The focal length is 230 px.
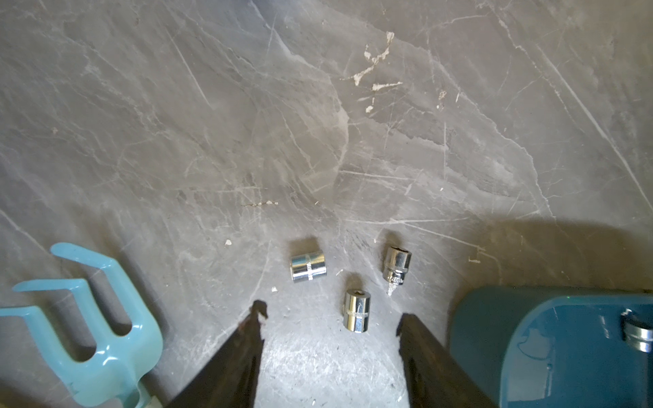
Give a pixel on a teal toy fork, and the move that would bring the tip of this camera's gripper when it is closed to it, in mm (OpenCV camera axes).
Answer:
[122,355], offset (-139, 50, 59)

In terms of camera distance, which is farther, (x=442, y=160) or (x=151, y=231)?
(x=442, y=160)

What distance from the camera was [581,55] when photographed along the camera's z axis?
24.7cm

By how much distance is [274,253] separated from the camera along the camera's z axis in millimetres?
181

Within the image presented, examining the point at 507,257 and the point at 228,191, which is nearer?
the point at 228,191

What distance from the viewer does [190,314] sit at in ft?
0.555

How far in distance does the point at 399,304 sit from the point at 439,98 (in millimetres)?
179

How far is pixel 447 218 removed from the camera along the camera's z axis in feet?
0.684

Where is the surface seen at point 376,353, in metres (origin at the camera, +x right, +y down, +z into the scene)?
(0.041, 0.122, 0.191)

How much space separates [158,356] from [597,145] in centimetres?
44.1

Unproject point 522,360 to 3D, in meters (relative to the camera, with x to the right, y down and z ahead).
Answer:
(0.180, 0.140, 0.209)

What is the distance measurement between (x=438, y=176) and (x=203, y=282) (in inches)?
8.39

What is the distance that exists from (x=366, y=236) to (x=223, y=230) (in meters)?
0.115

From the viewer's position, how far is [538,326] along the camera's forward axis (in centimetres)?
21.4

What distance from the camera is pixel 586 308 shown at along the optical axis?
0.734 feet

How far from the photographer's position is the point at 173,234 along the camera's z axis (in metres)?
0.170

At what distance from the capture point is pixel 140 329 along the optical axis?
0.514ft
